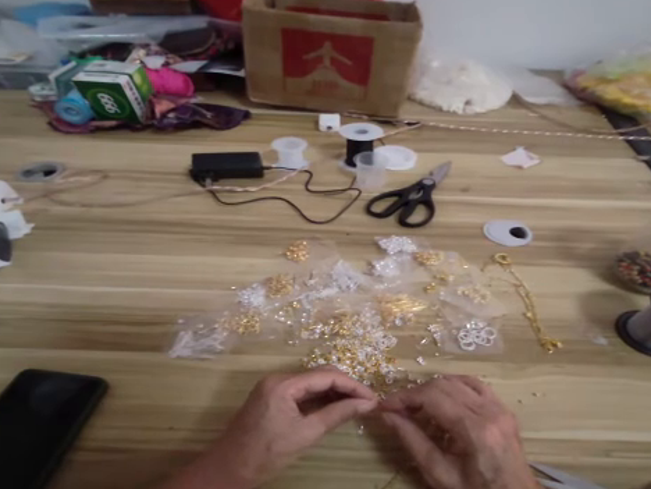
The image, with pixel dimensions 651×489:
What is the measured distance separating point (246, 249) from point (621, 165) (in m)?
0.578

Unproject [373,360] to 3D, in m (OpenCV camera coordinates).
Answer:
(0.043, 0.137, 0.375)

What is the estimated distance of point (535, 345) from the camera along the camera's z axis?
386 mm

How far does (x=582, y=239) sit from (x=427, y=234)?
0.615 feet

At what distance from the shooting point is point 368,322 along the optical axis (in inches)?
16.03

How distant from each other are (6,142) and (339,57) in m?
0.529

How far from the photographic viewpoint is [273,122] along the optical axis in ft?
2.425

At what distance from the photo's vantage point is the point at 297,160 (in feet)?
2.031

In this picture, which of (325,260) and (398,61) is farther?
(398,61)

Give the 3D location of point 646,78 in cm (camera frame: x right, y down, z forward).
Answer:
(56.6, -38.6, 75.3)

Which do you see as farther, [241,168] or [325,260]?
[241,168]

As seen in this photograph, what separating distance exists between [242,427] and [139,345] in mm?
174

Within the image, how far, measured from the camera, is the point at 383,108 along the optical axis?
738 mm

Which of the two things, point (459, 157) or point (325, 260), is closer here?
point (325, 260)

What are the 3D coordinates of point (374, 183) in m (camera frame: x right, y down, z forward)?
(0.068, -0.109, 0.596)

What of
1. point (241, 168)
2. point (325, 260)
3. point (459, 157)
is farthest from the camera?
point (459, 157)

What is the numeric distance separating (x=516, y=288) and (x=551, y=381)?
128 mm

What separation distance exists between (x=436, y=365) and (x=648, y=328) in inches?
8.22

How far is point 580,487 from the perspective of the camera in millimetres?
285

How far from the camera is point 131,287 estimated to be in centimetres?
45.4

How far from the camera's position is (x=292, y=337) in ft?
1.307

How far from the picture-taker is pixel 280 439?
0.868ft

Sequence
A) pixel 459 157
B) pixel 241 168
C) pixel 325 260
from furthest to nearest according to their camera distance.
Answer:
pixel 459 157 → pixel 241 168 → pixel 325 260
